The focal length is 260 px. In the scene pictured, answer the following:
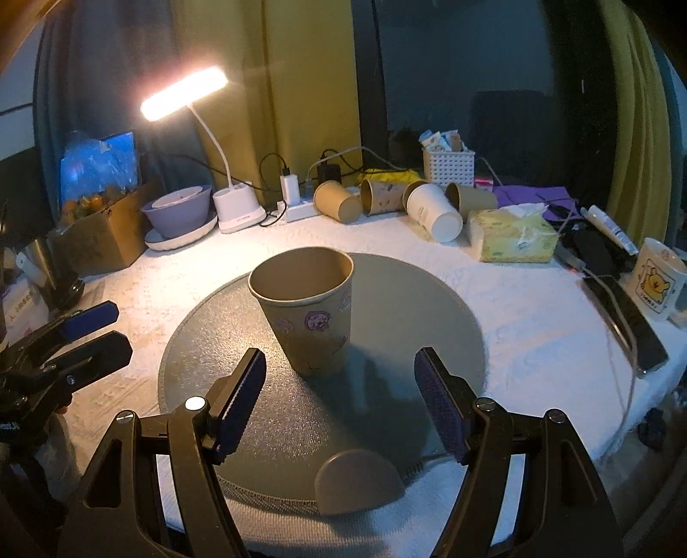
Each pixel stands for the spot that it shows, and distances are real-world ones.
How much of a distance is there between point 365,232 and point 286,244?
0.437 ft

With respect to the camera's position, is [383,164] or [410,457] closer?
[410,457]

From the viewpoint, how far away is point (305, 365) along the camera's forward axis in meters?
0.196

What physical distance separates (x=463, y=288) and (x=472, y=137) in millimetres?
613

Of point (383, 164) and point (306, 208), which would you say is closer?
point (306, 208)

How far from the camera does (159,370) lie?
0.699ft

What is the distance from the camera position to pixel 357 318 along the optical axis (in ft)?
0.848

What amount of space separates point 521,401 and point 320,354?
163 mm

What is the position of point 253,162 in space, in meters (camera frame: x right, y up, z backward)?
(-0.187, 0.255, -0.507)

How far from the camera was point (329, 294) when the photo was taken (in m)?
0.154

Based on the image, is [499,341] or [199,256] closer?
[499,341]

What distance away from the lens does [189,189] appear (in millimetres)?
519

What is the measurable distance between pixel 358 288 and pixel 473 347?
0.144 metres

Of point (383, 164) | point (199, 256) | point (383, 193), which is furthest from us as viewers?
point (383, 164)

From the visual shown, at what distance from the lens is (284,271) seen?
0.674 ft

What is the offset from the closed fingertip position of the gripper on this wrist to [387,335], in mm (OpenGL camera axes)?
(41, -13, -105)

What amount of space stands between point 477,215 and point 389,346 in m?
0.243

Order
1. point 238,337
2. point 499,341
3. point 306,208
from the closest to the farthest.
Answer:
point 499,341 → point 238,337 → point 306,208

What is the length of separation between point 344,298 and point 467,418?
0.113 metres

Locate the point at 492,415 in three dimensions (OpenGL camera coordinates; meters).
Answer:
(0.046, -0.040, -0.062)

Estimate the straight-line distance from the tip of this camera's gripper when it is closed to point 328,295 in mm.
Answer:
38

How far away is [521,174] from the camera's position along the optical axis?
2.437ft

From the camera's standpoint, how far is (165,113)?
30.7 centimetres

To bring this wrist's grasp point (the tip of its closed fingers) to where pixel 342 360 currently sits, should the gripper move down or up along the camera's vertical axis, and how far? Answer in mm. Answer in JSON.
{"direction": "down", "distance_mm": 26}

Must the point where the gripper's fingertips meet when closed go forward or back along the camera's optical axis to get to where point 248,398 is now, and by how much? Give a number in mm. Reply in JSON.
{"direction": "back", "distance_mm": 42}

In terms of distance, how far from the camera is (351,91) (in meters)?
0.445

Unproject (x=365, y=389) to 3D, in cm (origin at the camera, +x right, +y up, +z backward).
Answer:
(1.9, -8.2, -18.9)
